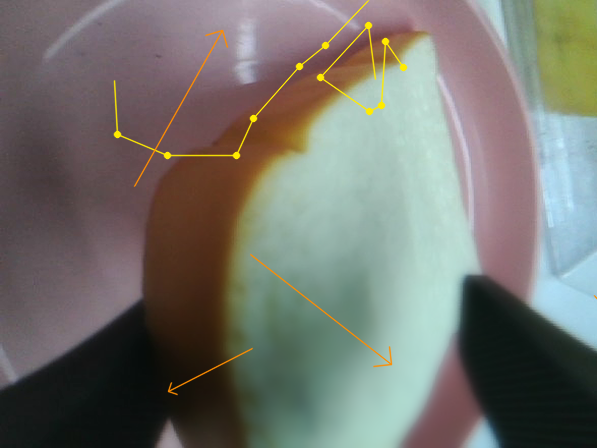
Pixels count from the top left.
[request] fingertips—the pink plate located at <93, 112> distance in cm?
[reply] 8.1
